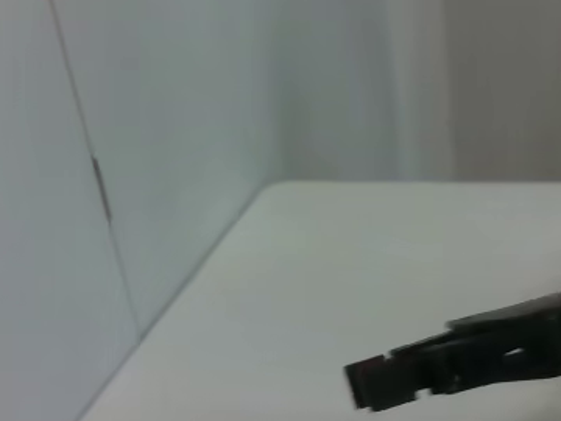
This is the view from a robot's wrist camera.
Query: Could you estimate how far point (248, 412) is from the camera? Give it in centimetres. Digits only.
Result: 56.7
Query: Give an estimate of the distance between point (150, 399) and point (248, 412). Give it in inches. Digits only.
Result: 2.6
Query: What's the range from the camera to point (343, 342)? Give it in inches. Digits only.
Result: 24.4
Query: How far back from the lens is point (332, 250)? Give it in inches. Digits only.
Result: 28.6
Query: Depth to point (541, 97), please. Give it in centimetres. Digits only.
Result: 143.1
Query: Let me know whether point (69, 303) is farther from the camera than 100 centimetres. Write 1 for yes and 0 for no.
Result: 0
